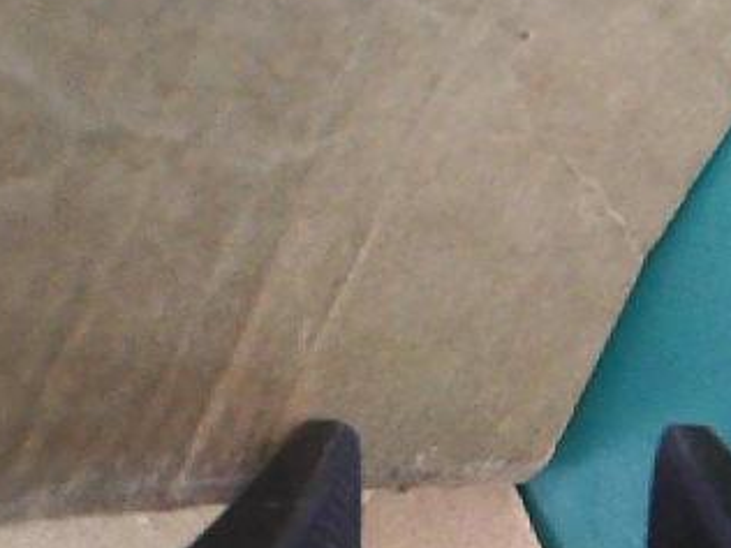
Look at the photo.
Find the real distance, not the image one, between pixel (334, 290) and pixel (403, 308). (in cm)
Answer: 1.5 centimetres
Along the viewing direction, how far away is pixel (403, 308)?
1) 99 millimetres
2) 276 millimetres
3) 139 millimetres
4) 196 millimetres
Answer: 3
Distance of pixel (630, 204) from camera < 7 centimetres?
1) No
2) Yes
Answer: 1
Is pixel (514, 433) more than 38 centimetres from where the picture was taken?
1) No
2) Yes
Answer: 1
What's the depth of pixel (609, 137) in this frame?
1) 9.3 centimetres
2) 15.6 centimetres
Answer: 2
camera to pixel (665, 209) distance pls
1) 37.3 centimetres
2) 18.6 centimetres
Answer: 2
